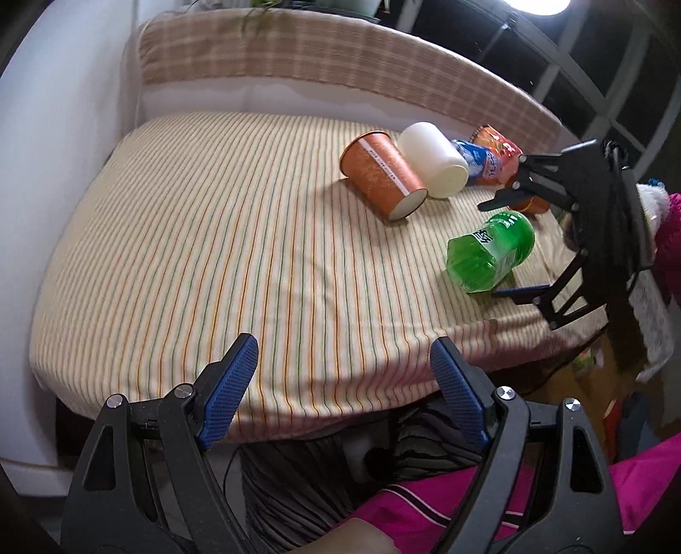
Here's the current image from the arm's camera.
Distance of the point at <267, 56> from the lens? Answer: 31.1 cm.
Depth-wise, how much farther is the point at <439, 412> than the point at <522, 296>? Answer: 11.6 cm.
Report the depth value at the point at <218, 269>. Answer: 19.6 cm.
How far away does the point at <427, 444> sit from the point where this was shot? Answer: 29.2 cm.
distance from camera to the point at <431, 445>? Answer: 28.7 cm.
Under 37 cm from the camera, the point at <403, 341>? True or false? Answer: True.
